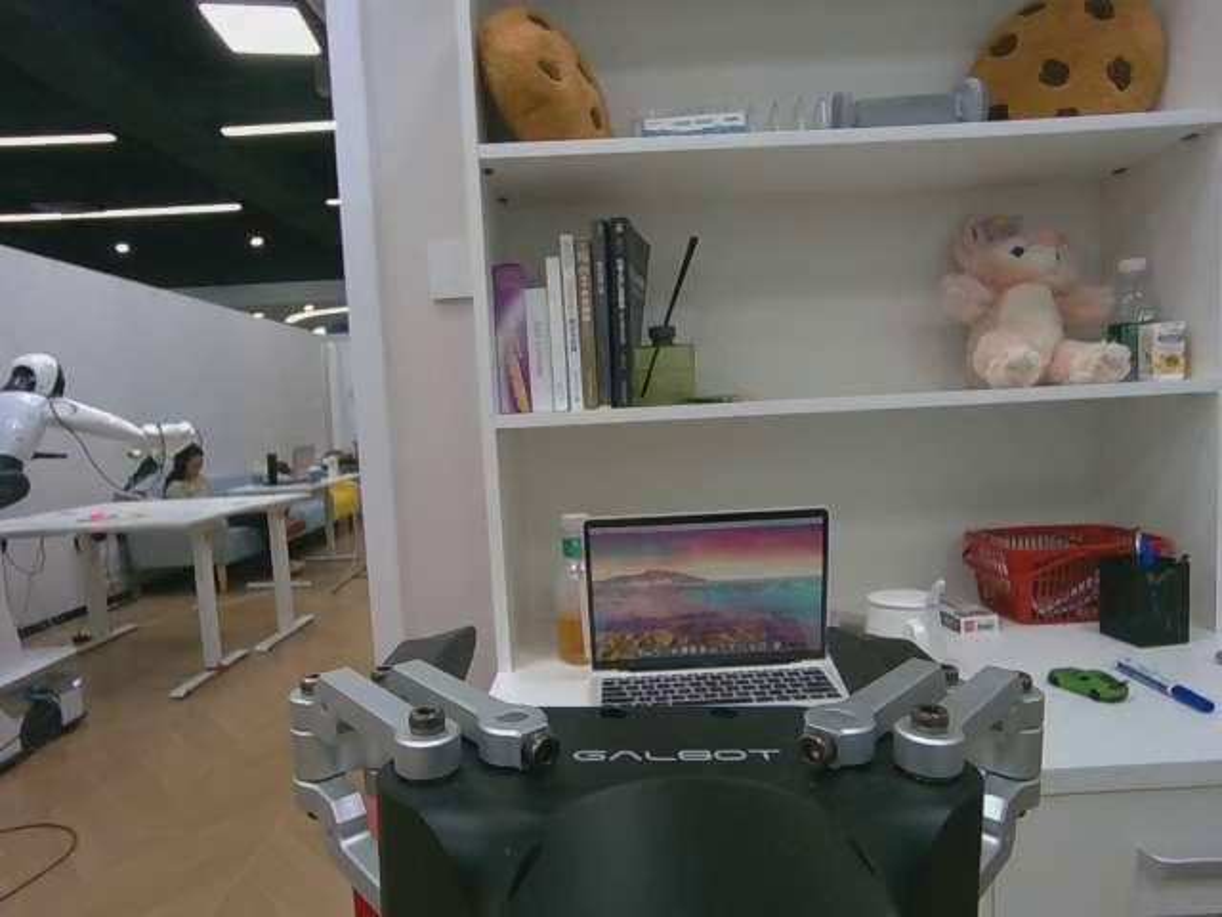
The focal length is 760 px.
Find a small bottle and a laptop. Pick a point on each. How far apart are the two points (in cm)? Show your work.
Small bottle: pixel (569, 581), depth ≈ 102.4 cm
Laptop: pixel (707, 606), depth ≈ 94.3 cm
Offset across the image ≈ 17.8 cm
Depth offset = 102.4 − 94.3 = 8.1 cm
Total distance = √(offset across the image² + depth offset²) = √(17.8² + 8.1²) = 19.6 cm
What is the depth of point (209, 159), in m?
5.730
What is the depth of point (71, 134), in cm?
574.7
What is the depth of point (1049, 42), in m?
1.079
